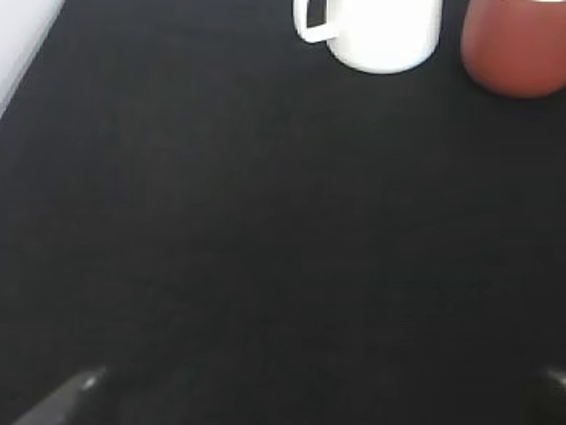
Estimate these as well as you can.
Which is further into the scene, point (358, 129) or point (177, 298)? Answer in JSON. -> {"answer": "point (358, 129)"}
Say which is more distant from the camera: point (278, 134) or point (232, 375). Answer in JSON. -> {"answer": "point (278, 134)"}
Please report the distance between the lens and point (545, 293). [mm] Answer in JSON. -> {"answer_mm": 411}
